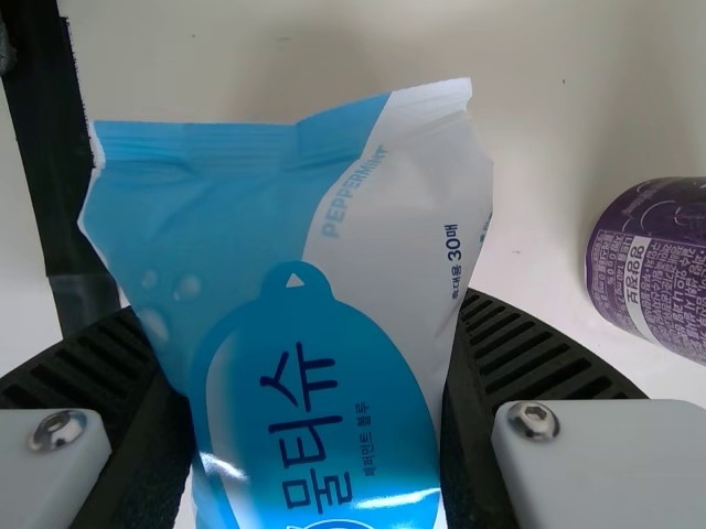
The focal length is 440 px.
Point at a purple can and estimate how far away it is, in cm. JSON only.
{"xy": [650, 266], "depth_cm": 12.6}
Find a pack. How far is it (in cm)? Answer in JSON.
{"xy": [320, 365], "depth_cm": 7.4}
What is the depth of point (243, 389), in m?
0.07
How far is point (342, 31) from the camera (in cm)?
12.9
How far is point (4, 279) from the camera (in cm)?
12.8
